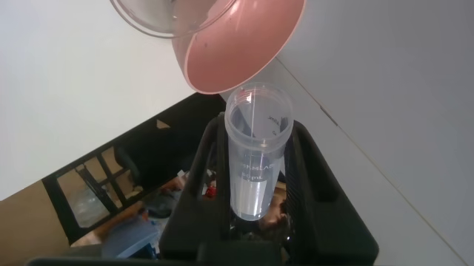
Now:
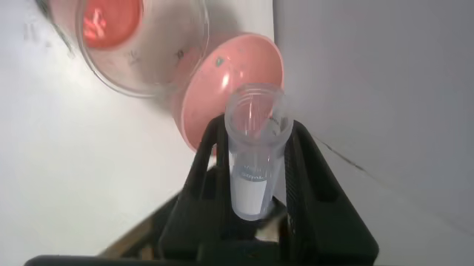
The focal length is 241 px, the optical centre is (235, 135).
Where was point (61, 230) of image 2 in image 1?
[31, 138]
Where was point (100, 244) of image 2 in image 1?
[72, 153]
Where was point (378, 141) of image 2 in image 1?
[361, 105]
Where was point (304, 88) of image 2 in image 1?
[311, 31]
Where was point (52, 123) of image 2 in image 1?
[19, 23]
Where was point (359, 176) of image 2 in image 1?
[330, 129]
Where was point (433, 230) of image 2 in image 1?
[373, 184]
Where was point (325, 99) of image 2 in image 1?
[328, 50]
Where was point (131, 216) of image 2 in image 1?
[106, 130]
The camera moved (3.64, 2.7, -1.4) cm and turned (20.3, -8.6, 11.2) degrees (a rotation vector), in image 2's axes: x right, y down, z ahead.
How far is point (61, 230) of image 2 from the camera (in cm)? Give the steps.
Same point in image 1: (31, 138)
Lens distortion: small
Corrected for the turn = (31, 138) rotated by (-20.3, 8.6, -11.2) degrees = (83, 259)
Shift in y = 259 - 230 = 29 px
Pixels from centre = 259 - 135 = 124 px
Depth = (focal length * move down - pixels from centre * move ahead) / shift = (241 * 2.7 - 124 * (-1.4)) / 29 = (650.7 - (-173.6)) / 29 = 824.3 / 29 = 28.4 cm
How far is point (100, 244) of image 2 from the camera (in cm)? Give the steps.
Same point in image 1: (72, 153)
Lens distortion: small
Corrected for the turn = (72, 153) rotated by (-20.3, 8.6, -11.2) degrees = (120, 269)
Shift in y = 269 - 244 = 25 px
Pixels from centre = 269 - 135 = 134 px
Depth = (focal length * move down - pixels from centre * move ahead) / shift = (241 * 2.7 - 134 * (-1.4)) / 25 = (650.7 - (-187.6)) / 25 = 838.3 / 25 = 33.5 cm
